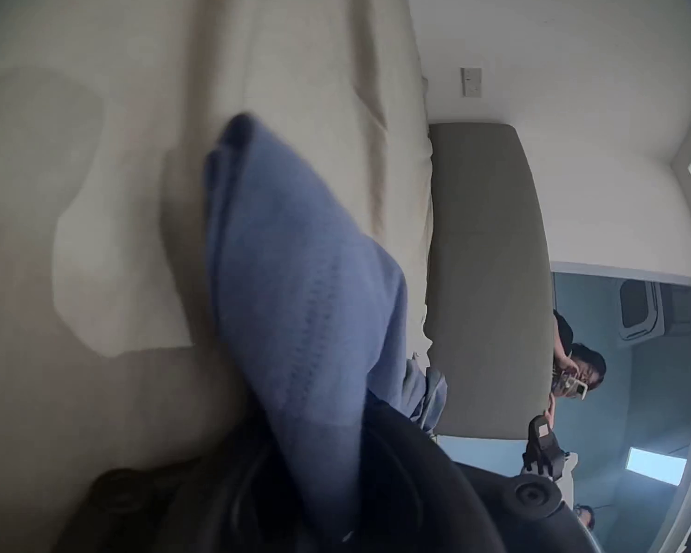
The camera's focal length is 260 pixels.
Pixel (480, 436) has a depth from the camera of 0.68 m.
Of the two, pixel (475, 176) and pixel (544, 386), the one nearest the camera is pixel (544, 386).
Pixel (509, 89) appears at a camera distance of 0.97 m.
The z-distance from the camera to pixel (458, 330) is 0.83 m.
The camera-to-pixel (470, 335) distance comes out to 0.81 m.
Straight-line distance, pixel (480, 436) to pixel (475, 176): 1.02 m.
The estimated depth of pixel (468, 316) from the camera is 0.84 m.
